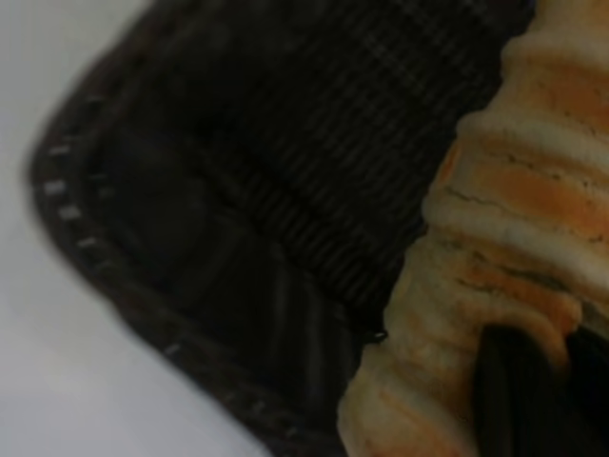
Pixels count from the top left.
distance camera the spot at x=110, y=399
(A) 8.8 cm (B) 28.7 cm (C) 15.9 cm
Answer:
(B)
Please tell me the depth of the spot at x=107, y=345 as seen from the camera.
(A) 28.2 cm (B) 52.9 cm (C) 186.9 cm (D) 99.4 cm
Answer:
(A)
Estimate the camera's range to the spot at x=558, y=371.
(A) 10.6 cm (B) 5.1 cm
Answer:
(A)
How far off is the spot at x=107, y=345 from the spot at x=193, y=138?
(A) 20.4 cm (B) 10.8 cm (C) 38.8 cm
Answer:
(B)
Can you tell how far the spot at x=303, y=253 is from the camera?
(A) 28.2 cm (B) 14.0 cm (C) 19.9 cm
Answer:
(A)
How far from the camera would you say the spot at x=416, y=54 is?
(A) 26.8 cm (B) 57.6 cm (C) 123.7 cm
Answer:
(A)
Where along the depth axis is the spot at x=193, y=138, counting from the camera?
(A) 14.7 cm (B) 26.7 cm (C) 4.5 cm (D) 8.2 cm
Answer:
(B)
